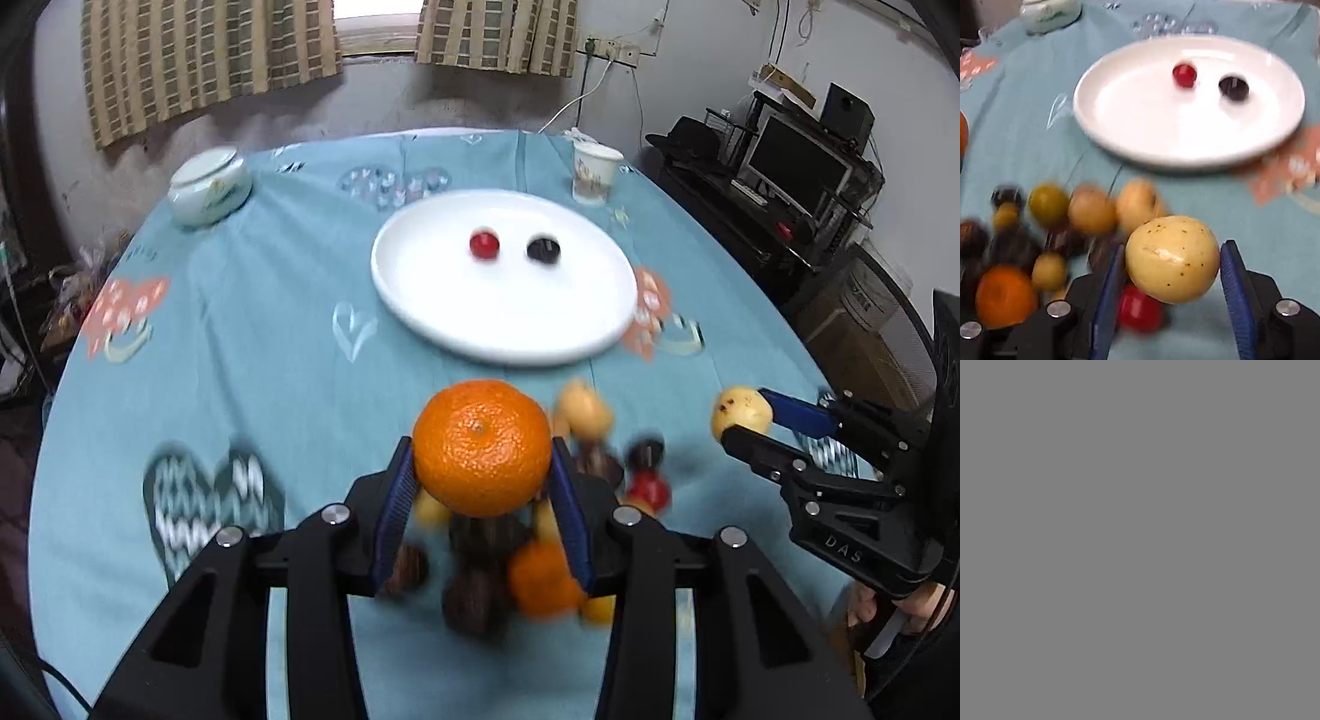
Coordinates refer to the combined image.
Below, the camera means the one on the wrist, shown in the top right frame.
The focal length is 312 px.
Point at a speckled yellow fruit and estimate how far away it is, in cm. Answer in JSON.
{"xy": [1173, 259], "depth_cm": 10.2}
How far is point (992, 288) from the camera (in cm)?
17.2
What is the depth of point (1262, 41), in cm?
46.9
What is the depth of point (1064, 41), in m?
0.51
